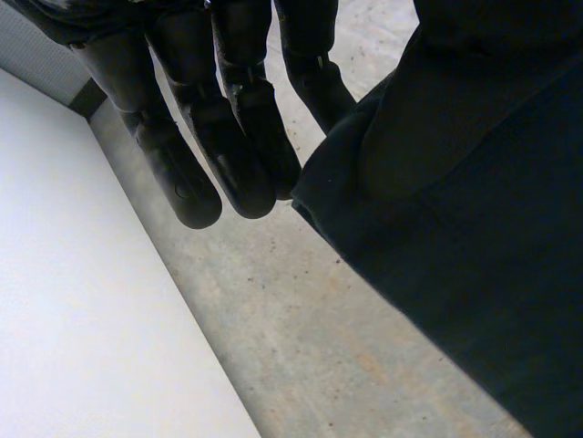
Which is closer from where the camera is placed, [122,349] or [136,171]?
[122,349]

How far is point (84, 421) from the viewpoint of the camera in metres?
0.380

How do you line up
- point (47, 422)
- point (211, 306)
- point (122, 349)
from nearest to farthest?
point (47, 422)
point (122, 349)
point (211, 306)

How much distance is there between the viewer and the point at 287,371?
587 mm

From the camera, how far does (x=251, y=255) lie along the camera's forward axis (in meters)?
0.669

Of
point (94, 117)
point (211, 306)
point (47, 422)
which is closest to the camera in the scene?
point (47, 422)

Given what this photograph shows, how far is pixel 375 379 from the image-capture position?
53.3 cm

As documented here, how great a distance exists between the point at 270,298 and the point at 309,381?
5.95 inches

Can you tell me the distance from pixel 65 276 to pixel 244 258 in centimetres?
28.9

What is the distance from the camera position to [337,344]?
1.867 feet

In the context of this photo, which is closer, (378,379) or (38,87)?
(378,379)

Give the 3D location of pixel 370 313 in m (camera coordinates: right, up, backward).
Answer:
(0.123, -0.144, -0.561)

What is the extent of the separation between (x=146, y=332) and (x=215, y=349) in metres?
0.144

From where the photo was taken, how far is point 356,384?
0.542 meters

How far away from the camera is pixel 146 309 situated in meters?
0.590

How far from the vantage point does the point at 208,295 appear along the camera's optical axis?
685 millimetres

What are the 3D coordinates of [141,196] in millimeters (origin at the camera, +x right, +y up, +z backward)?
(-347, 58, -821)

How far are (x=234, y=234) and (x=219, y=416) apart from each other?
313 millimetres

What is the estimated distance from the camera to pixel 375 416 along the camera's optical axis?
1.704 feet

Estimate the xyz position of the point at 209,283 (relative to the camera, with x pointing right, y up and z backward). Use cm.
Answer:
(-15.9, -11.8, -69.0)

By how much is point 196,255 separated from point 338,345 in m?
0.330

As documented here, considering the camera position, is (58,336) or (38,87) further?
(38,87)

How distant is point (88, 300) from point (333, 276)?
0.373 meters
